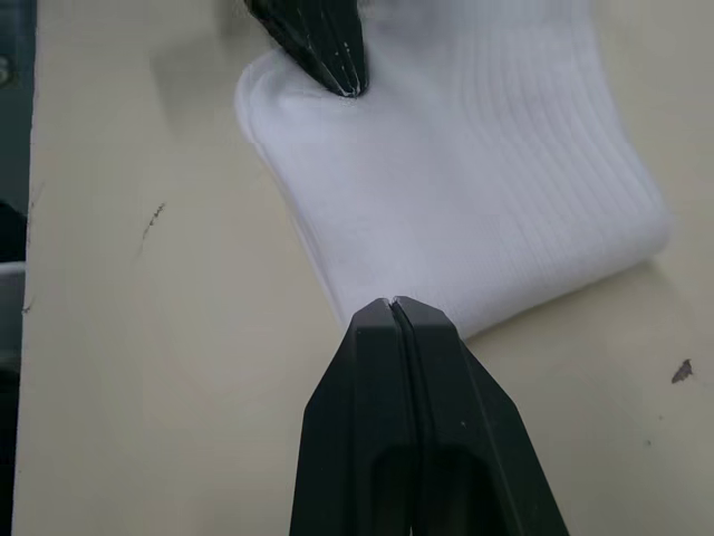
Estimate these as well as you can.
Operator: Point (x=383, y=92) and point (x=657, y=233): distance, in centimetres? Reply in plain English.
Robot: Going straight from point (x=383, y=92) to point (x=657, y=233) covers 8.9 centimeters.
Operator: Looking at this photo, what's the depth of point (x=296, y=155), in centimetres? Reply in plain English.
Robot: From the lens, point (x=296, y=155) is about 13.0 centimeters away.
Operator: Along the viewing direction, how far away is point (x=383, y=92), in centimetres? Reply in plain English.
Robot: The camera is separated from point (x=383, y=92) by 14.0 centimeters.
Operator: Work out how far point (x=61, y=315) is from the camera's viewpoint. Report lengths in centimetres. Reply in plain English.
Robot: The camera's distance to point (x=61, y=315) comes out to 12.8 centimeters.
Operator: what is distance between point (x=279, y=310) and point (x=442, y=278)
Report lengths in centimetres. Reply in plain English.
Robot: A straight line from point (x=279, y=310) to point (x=442, y=278) would be 4.4 centimeters long.
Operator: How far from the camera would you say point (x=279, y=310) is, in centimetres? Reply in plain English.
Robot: Looking through the camera, point (x=279, y=310) is about 11.8 centimeters away.
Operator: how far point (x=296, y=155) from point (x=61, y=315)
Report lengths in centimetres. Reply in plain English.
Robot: The straight-line distance between point (x=296, y=155) and point (x=61, y=315) is 8.4 centimeters.
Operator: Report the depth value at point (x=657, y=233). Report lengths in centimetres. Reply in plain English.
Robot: By my estimate, point (x=657, y=233) is 11.3 centimeters from the camera.
